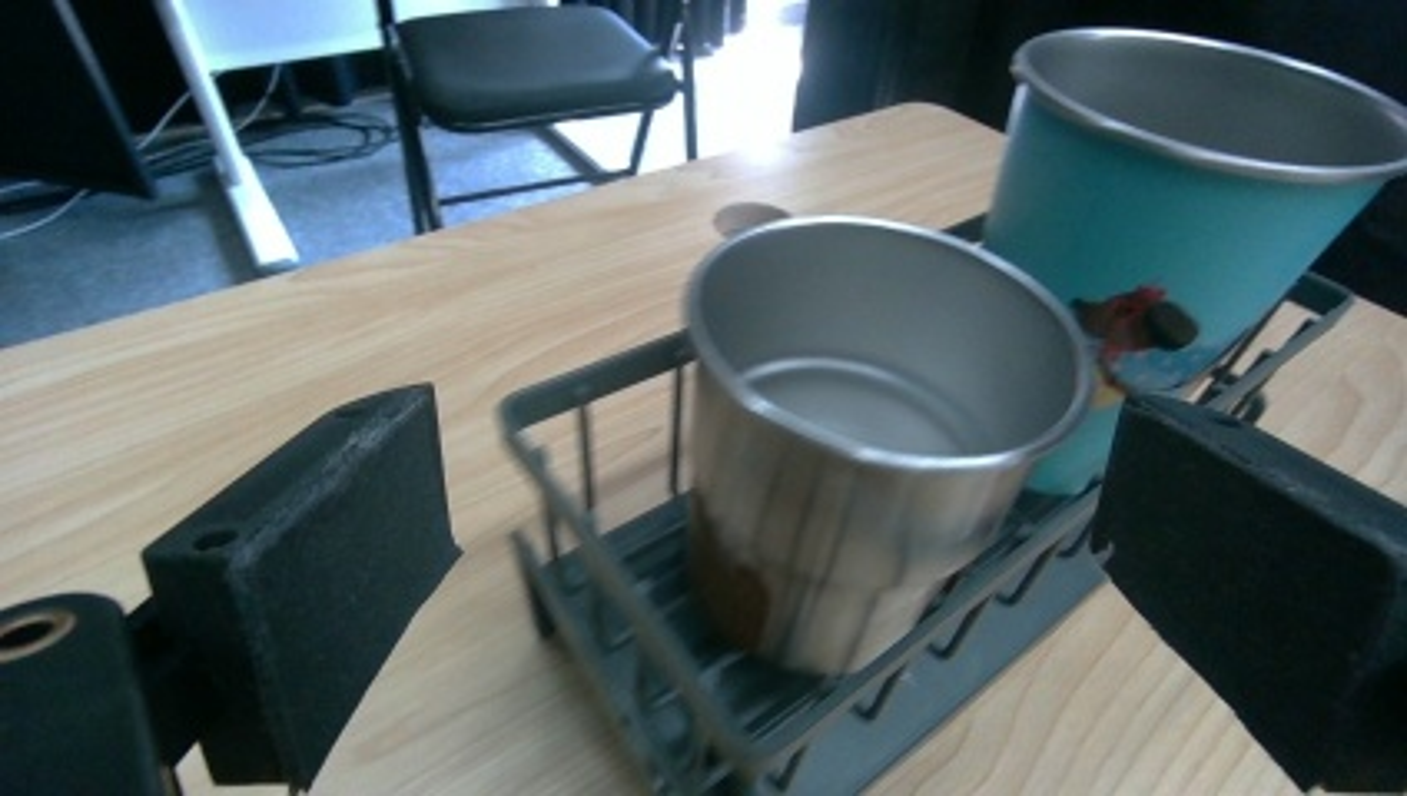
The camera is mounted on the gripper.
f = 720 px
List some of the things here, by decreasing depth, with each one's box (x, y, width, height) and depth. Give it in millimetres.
1. black folding chair: [378, 0, 319, 232], 1029 mm
2. silver metal cup: [687, 219, 405, 454], 175 mm
3. teal cup: [986, 30, 421, 464], 147 mm

